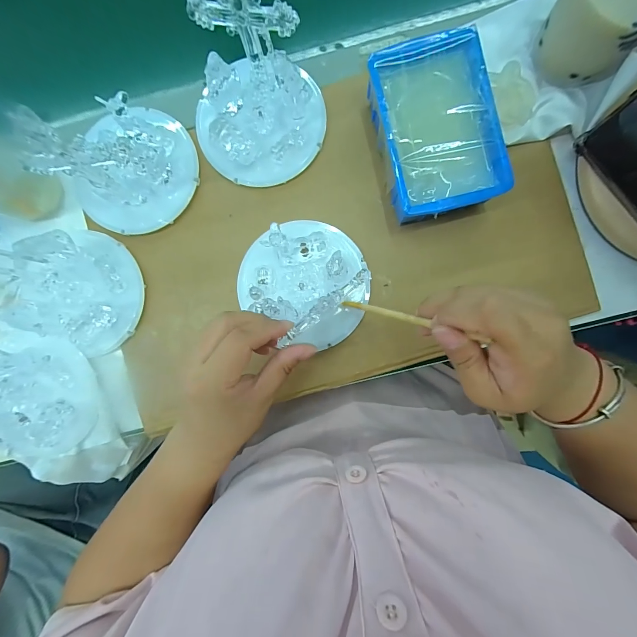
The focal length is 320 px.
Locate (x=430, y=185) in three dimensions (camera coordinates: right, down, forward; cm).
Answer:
(10.1, -12.0, 28.4)

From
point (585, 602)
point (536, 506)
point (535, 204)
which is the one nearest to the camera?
point (585, 602)

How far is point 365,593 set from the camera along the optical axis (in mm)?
166

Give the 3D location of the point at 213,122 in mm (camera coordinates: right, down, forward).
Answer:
(-102, -191, 308)

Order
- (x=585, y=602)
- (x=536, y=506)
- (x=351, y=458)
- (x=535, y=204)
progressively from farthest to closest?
(x=535, y=204)
(x=351, y=458)
(x=536, y=506)
(x=585, y=602)

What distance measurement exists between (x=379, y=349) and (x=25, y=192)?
38.7 cm

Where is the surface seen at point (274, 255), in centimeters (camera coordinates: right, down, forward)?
(-4.3, -6.2, 30.9)

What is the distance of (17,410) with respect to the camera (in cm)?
32.3

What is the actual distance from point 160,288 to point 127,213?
0.267 feet

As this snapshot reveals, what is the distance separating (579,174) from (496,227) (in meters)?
0.095

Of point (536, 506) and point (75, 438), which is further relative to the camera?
point (75, 438)

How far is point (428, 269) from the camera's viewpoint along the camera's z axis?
1.057 feet

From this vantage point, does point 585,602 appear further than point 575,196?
No

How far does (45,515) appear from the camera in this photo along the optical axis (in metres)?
0.468

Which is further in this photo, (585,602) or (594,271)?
(594,271)

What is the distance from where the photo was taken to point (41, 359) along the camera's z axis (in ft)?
1.001

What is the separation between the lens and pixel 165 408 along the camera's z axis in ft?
1.109

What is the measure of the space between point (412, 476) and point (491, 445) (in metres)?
0.212

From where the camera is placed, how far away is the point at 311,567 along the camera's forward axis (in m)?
0.177

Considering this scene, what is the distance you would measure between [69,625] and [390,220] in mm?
421

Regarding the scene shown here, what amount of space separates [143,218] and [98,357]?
15.1cm

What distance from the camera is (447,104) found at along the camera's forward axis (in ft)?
0.891

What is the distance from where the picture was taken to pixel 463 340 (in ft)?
0.599
